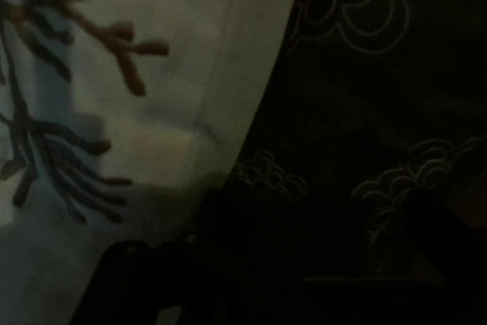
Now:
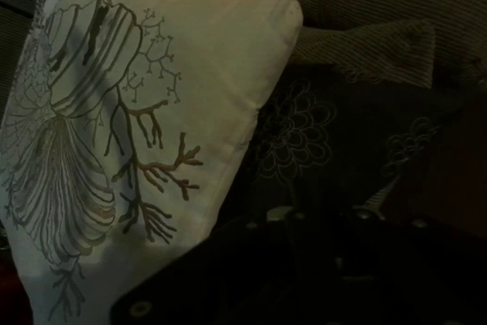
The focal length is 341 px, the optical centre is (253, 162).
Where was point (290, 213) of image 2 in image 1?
on the gripper
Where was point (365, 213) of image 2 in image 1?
on the gripper
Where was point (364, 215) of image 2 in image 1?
on the gripper
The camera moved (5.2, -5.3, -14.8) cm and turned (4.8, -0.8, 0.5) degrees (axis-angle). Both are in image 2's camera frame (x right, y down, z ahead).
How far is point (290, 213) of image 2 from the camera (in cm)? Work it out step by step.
Same point in image 1: it moves with the camera, so can't triangulate
Depth ≈ 13.1 cm
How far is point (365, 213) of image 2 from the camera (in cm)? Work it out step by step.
Same point in image 1: it moves with the camera, so can't triangulate
Depth ≈ 12.9 cm
